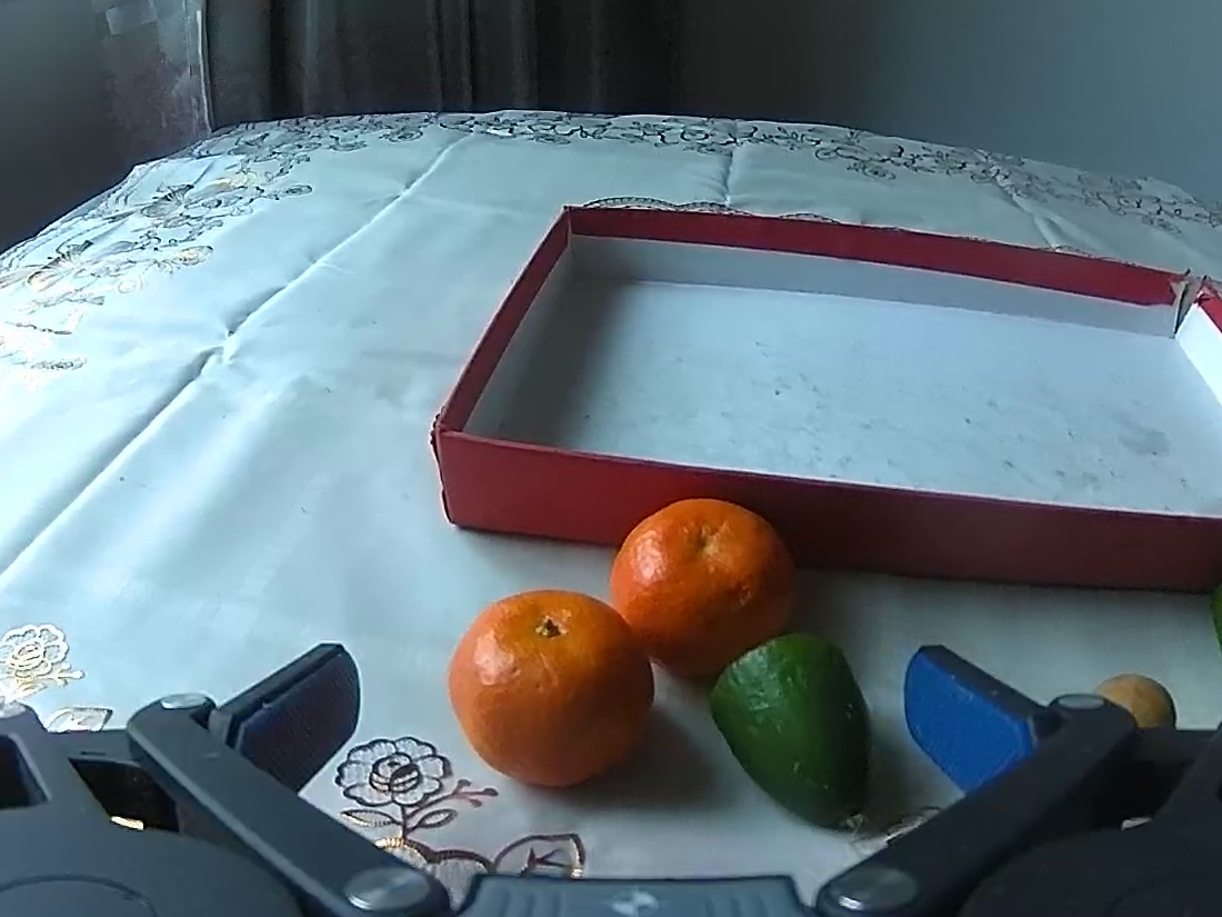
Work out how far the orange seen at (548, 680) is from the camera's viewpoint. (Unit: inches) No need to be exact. Approximately 6 in.
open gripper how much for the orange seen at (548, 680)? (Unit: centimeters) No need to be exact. Maybe 4 cm.
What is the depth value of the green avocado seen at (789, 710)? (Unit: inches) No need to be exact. Maybe 6 in.
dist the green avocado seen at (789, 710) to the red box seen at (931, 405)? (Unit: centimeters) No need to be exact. Approximately 17 cm.
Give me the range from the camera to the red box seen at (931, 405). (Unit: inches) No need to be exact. 12 in, roughly.
